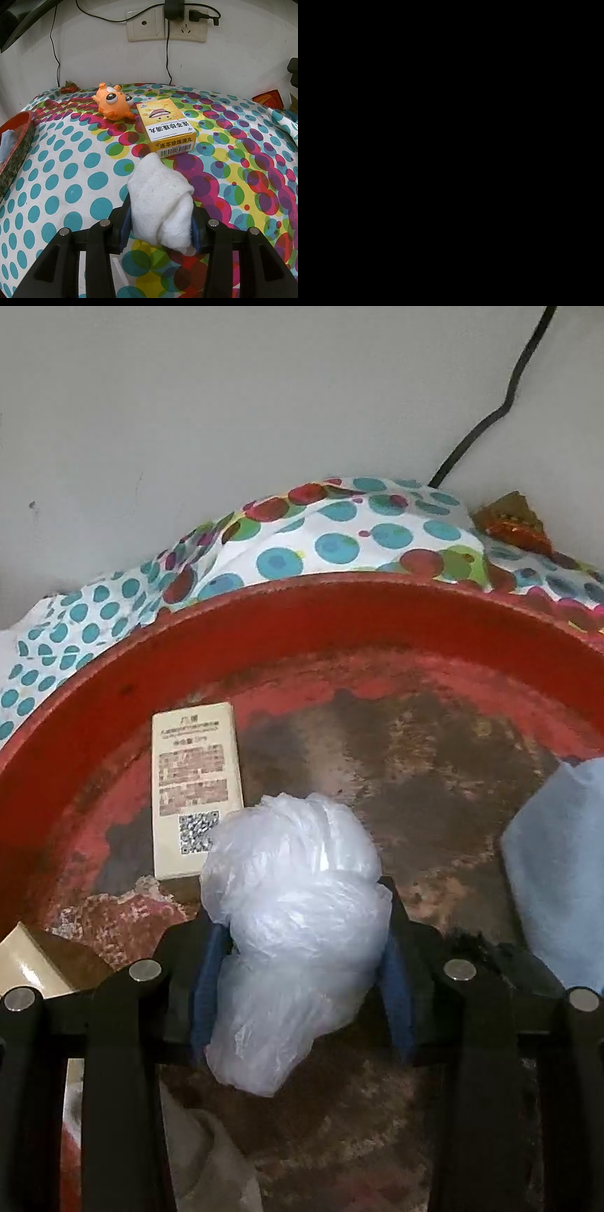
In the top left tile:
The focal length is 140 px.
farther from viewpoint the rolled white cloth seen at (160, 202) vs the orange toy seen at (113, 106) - the orange toy
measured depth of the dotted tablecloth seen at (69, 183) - 0.143 m
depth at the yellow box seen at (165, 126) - 0.152 m
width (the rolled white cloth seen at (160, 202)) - 0.041 m
